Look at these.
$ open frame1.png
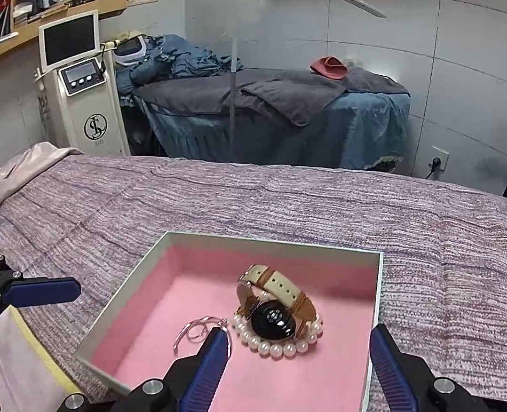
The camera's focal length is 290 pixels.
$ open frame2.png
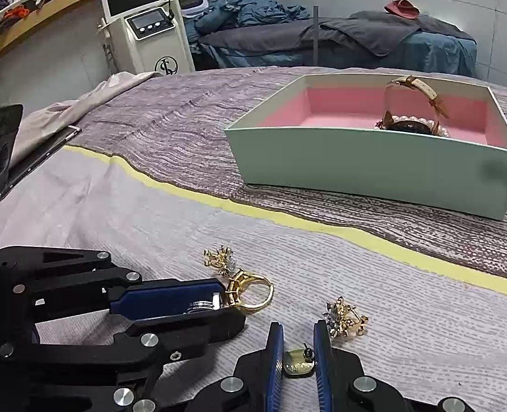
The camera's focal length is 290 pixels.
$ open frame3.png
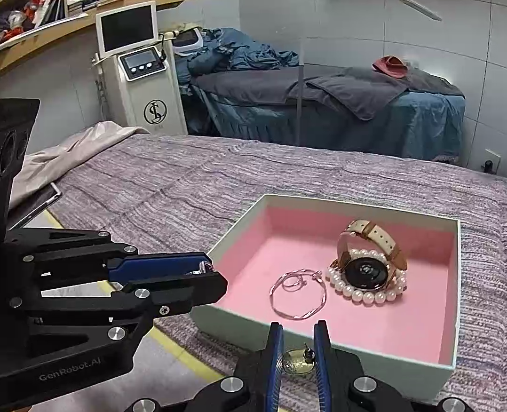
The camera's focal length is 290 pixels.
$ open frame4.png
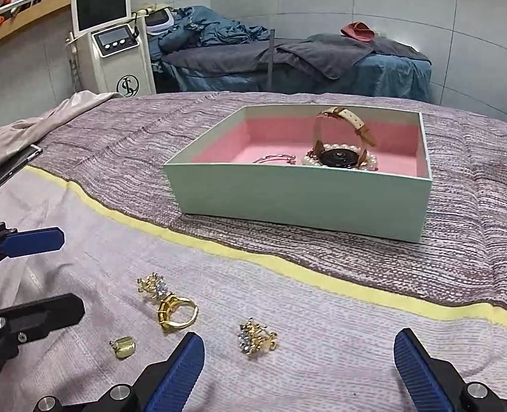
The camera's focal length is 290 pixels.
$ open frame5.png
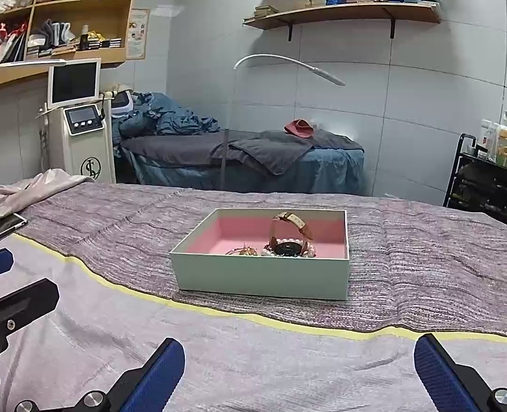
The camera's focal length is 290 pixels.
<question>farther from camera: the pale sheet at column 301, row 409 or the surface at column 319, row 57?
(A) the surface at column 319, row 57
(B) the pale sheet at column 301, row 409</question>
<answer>A</answer>
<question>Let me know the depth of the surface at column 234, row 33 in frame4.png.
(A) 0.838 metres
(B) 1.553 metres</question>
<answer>B</answer>
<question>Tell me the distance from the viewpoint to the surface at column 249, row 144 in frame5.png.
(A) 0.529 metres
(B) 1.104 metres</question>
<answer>B</answer>
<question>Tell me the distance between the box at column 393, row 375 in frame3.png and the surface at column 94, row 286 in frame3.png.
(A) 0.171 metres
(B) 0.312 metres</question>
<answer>B</answer>
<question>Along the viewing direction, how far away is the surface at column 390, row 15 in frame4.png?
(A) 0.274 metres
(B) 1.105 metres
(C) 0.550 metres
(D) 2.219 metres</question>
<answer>B</answer>
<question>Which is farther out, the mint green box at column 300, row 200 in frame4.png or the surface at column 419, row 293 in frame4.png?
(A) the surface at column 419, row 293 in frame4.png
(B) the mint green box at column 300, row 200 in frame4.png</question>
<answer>B</answer>
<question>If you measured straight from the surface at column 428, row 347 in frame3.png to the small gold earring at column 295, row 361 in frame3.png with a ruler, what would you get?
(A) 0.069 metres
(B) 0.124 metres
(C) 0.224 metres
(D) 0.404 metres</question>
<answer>B</answer>
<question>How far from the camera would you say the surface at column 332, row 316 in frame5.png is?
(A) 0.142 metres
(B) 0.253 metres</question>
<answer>B</answer>
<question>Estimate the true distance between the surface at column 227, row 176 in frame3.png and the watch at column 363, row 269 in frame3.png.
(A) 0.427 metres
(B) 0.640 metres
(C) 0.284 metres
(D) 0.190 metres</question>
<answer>C</answer>
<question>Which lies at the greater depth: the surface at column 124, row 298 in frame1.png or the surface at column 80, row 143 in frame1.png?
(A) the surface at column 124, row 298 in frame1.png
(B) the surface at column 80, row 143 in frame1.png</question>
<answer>B</answer>
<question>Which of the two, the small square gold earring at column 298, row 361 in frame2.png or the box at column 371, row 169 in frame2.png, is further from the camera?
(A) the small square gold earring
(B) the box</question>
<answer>B</answer>
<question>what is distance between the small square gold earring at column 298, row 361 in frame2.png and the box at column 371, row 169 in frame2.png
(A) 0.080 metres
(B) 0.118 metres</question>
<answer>B</answer>
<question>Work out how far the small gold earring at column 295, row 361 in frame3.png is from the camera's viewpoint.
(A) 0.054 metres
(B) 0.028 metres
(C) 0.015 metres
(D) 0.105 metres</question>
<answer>D</answer>
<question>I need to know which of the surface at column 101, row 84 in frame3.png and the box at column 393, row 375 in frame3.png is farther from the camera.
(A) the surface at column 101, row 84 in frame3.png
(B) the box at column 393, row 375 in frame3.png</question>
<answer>A</answer>
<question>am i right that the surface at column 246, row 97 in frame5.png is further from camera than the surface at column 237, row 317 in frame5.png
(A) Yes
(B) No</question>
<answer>A</answer>
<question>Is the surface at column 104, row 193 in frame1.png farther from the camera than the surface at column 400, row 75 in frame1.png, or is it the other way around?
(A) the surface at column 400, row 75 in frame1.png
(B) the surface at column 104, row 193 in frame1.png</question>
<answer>A</answer>
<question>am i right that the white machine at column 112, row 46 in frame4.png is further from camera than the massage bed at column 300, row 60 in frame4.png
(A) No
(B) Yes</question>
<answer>B</answer>
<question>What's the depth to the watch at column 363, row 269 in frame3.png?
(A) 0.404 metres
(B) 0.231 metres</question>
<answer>B</answer>
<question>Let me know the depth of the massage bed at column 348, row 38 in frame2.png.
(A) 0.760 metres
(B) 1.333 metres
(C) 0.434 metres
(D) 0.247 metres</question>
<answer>A</answer>
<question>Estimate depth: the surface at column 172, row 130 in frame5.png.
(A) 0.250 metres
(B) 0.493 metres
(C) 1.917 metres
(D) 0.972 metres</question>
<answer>C</answer>
